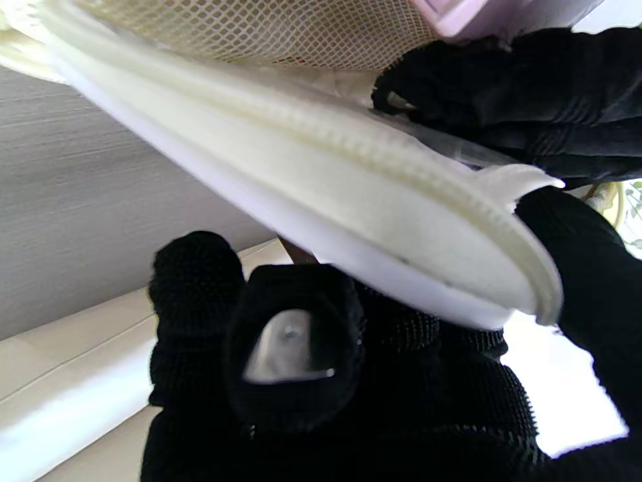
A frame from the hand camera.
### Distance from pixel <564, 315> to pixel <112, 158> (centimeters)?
25.8 cm

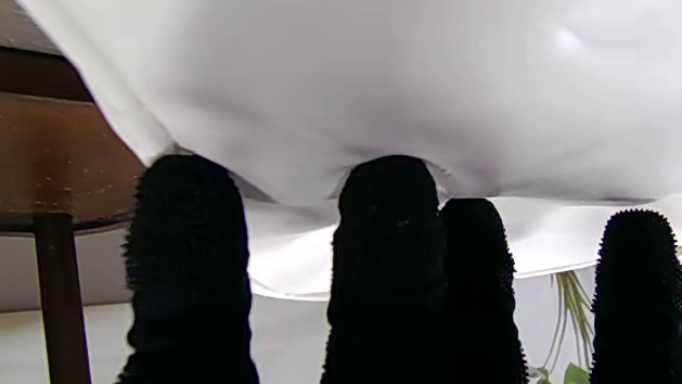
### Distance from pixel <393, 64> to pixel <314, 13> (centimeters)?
1.6 cm

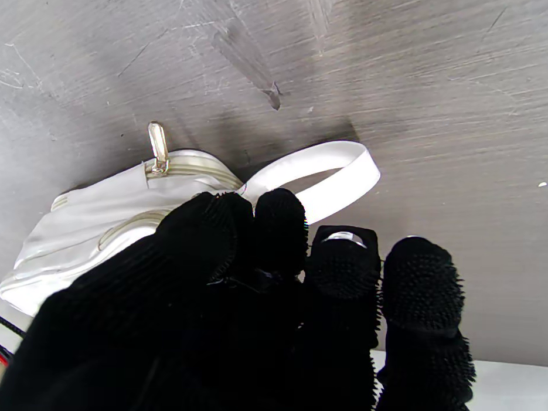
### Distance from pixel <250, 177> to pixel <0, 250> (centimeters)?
52.8 cm

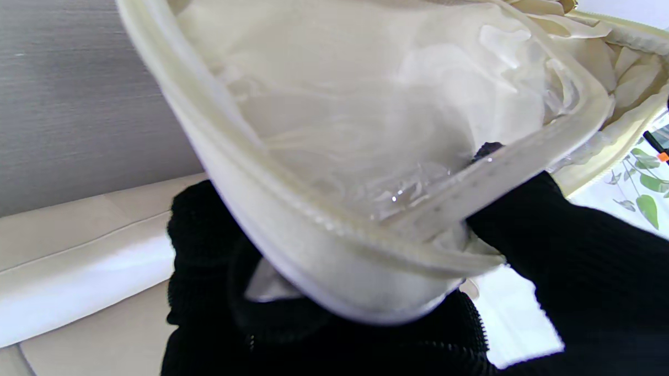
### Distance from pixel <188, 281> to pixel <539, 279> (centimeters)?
8.3 cm

